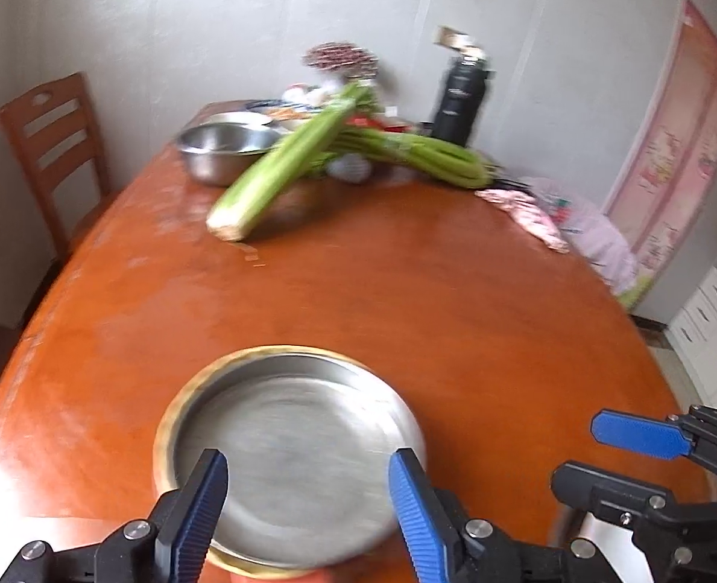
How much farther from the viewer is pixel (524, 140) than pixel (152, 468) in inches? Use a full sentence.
The depth gap between pixel (152, 468) and the farther pixel (524, 140) is 42.1 inches.
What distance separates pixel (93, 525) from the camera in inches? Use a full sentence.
From the look of it, pixel (93, 525) is 5.8 inches from the camera.
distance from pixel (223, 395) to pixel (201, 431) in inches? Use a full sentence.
The vector from pixel (223, 395) to pixel (201, 431) has a length of 1.1 inches.
